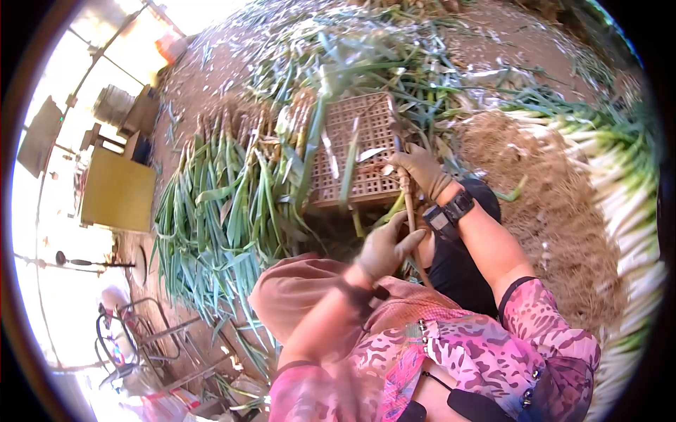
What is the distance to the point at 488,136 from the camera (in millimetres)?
708

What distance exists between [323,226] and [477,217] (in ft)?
2.001

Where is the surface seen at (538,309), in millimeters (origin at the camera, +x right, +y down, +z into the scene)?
(244, 121, 164)

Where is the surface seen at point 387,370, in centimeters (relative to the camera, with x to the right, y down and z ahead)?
(5.5, 19.2, 20.8)

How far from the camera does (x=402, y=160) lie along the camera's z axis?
37.2cm

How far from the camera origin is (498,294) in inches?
11.48

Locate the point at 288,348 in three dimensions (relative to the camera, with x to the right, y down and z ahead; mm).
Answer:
(-94, 234, 313)

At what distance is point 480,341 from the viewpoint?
0.187 metres

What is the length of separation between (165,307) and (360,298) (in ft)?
6.055

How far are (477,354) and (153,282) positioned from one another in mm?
2259

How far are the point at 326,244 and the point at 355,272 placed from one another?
527mm

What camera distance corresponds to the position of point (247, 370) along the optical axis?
95.9cm

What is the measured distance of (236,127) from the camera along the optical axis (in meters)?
0.864

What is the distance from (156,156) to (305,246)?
2.159 m

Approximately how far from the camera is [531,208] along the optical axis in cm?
55.8

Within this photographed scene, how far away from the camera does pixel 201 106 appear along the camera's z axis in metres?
1.500

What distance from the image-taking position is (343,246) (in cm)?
94.9
